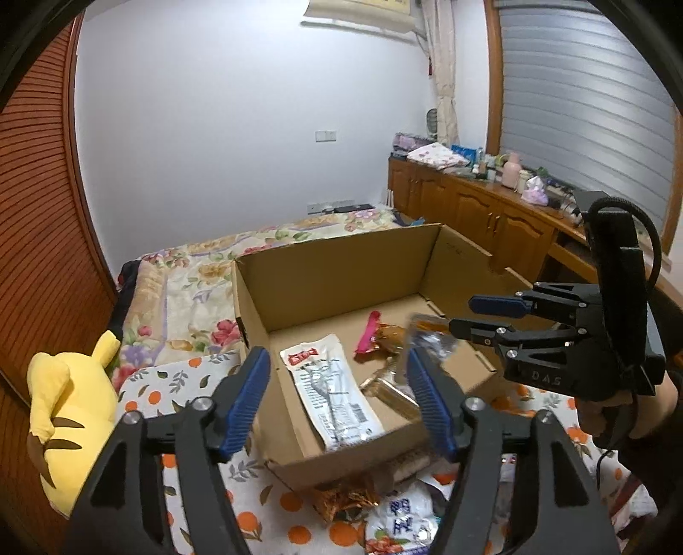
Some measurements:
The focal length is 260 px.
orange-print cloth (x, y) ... (179,384)
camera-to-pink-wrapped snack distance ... 0.331m
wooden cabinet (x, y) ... (470,204)
